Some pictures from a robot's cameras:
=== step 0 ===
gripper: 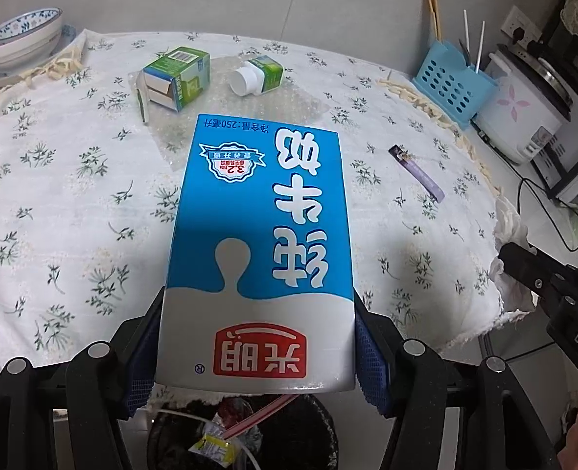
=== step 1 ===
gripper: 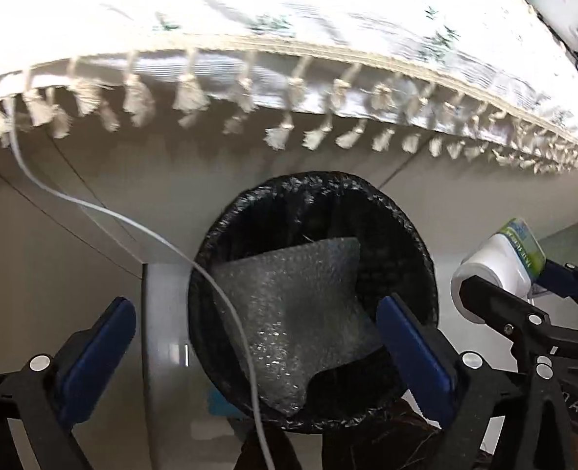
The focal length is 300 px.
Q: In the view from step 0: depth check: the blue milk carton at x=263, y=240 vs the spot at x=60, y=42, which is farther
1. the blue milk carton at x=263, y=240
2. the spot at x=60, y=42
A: 2.
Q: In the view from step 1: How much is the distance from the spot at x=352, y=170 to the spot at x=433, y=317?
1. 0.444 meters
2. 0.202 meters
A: 2.
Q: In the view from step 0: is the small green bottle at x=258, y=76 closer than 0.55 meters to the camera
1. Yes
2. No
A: 1.
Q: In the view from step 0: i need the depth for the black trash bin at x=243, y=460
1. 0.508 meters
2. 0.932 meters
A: 1.
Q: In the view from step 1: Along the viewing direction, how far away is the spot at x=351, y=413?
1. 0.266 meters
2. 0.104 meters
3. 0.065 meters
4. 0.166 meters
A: 1.
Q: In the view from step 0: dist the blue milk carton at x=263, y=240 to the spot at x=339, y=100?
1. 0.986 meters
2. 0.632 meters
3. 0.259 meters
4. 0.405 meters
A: 4.
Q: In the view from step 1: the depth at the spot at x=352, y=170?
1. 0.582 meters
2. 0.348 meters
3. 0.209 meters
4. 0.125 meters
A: 2.
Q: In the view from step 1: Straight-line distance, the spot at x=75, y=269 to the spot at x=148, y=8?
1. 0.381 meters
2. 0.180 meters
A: 1.
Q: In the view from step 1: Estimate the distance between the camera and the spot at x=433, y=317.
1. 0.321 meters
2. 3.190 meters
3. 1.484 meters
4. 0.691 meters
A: 1.
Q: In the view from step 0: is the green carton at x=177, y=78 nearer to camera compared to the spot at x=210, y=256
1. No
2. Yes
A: 1.
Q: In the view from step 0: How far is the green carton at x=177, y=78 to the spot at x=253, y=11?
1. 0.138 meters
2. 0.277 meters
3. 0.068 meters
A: 2.
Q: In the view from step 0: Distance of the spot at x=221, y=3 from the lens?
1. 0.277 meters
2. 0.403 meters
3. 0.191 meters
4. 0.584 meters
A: 2.
